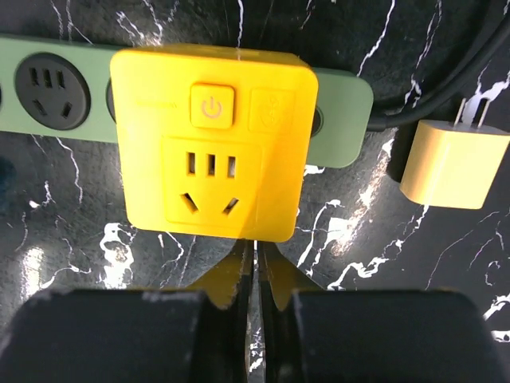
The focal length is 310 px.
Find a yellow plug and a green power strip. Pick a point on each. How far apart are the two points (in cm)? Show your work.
Yellow plug: pixel (456, 157), depth ≈ 16.0 cm
Green power strip: pixel (346, 97), depth ≈ 14.7 cm
Gap in the image plane ≈ 6.6 cm
Depth gap = 16.0 - 14.7 = 1.3 cm
Straight-line distance = √(gap in the image plane² + depth gap²) = √(6.6² + 1.3²) = 6.7 cm
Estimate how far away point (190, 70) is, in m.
0.085
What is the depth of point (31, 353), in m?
0.030
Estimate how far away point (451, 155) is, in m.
0.159
